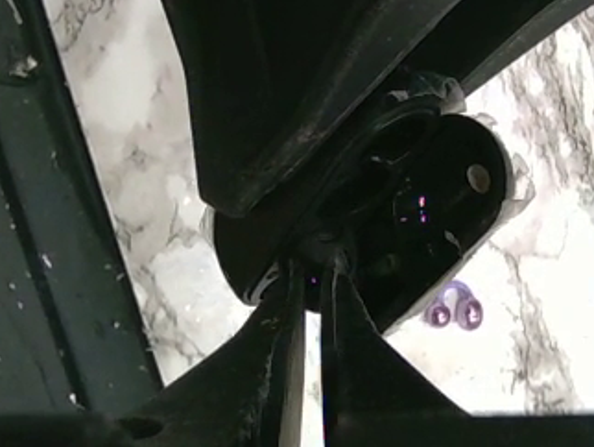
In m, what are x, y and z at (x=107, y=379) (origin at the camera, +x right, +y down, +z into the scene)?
(-0.085, 0.070, 0.337)

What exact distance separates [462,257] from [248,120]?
0.048 metres

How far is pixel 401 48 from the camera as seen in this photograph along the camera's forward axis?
0.332 ft

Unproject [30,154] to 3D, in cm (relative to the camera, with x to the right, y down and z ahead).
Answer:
(-11.3, -3.0, 31.3)

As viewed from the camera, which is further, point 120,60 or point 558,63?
point 558,63

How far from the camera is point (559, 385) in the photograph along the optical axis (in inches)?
16.50

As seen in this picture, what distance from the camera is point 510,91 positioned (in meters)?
0.383

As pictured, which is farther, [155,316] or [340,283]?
[155,316]

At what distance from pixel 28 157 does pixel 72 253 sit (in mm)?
45

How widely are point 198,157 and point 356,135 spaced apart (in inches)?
1.38

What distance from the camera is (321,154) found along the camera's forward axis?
0.411 ft

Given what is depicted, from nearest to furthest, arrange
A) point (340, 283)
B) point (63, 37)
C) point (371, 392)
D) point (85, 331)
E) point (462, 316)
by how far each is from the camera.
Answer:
point (371, 392) → point (340, 283) → point (63, 37) → point (85, 331) → point (462, 316)

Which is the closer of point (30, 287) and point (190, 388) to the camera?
point (190, 388)

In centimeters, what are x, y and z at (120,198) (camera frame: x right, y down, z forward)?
(-7.7, -1.1, 32.5)

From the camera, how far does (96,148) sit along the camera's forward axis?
319 mm

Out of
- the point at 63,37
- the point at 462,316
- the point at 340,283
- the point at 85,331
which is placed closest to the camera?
the point at 340,283

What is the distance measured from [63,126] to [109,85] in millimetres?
26

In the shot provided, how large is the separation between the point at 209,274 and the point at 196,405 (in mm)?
261

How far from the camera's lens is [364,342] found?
10.5 cm

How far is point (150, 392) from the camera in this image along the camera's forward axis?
1.127 ft

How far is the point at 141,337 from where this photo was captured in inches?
13.35

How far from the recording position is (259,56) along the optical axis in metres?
0.116
